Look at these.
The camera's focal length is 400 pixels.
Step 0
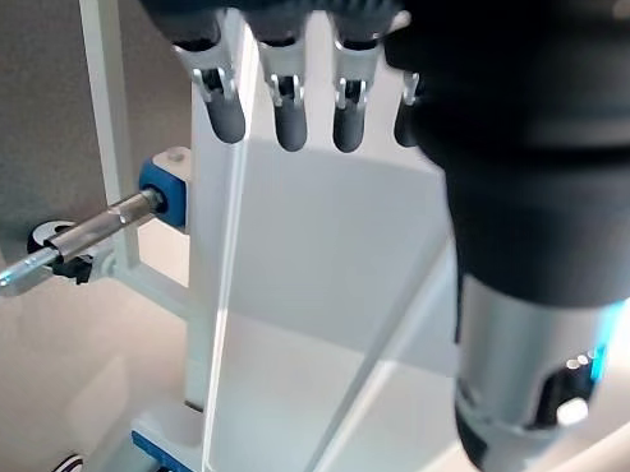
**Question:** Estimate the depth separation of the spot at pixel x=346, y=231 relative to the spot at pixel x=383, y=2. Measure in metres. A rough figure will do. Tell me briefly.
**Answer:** Around 0.15m, I think.

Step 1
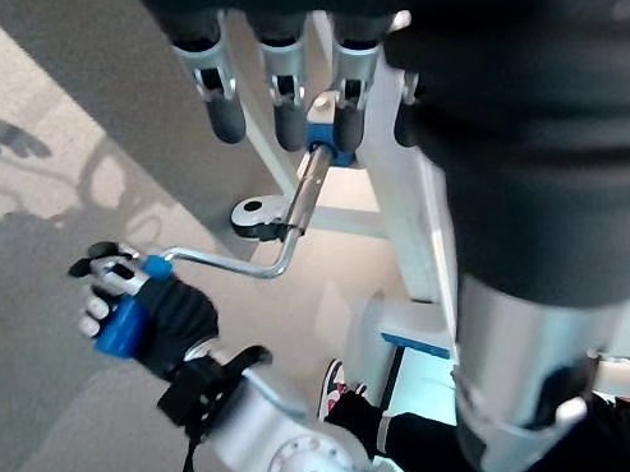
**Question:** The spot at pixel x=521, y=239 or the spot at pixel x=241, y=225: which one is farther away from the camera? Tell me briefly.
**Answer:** The spot at pixel x=241, y=225 is further away.

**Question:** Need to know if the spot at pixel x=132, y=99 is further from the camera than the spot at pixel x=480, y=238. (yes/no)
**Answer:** Yes.

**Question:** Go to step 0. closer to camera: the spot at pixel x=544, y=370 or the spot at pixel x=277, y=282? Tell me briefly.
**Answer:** It's the spot at pixel x=544, y=370.

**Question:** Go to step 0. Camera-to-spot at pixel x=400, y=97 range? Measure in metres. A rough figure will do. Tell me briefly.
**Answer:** I'd say 0.18m.

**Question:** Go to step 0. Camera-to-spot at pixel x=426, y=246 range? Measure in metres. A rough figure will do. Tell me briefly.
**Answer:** Roughly 0.20m from the viewpoint.

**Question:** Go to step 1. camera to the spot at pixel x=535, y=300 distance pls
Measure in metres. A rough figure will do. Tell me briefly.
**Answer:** Its depth is about 0.07m.

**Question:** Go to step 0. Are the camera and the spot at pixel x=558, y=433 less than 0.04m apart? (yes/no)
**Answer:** No.

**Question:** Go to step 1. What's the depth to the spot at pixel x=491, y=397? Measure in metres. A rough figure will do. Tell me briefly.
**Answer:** It's roughly 0.08m from the lens.

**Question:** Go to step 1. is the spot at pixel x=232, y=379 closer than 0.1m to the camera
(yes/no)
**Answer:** No.

